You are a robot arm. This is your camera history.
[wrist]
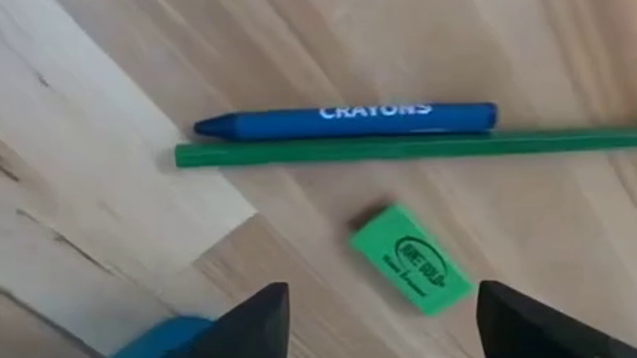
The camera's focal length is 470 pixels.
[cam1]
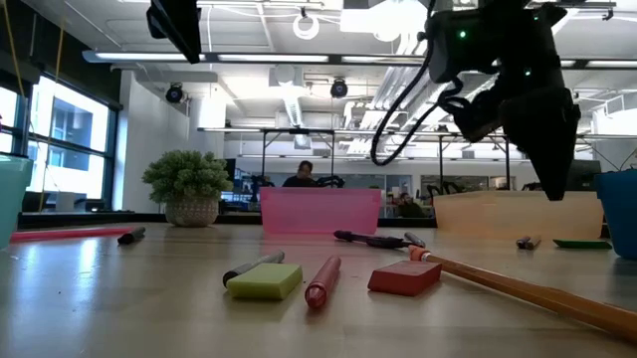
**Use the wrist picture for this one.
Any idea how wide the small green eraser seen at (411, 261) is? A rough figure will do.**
2 centimeters.

